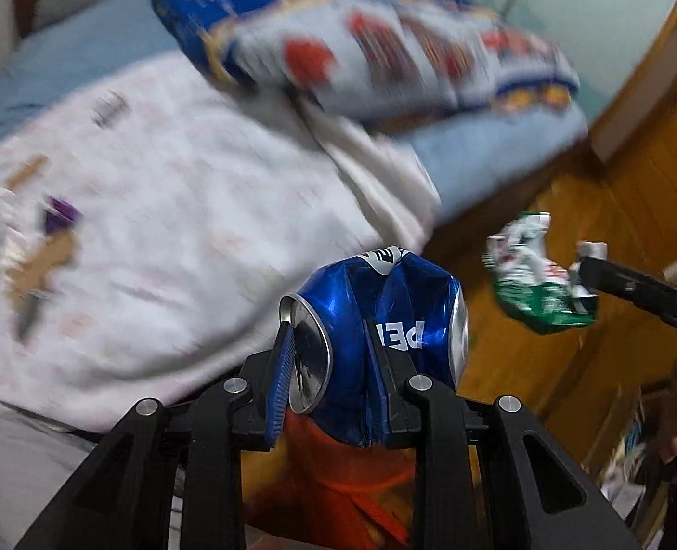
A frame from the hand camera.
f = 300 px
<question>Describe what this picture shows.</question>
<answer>A black gripper holds a dented blue can in front of a bed with a pale patterned cloth, while another dark tool at the right holds up a crumpled green and white item above a wooden floor.</answer>
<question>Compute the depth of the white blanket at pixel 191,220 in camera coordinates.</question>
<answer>22.2 cm, roughly.</answer>
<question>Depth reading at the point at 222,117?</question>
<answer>Roughly 29.8 cm.</answer>
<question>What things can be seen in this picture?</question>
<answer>A dented blue can, black gripper jaws, a crumpled green and white item, a white patterned cloth with small items on it, a colourful printed pillow or bag, a blue bed surface, something orange-red and a wooden floor.</answer>
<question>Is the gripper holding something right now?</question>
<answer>Yes, it is.</answer>
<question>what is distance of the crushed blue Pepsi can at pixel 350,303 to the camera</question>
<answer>It's roughly 11.1 cm from the lens.</answer>
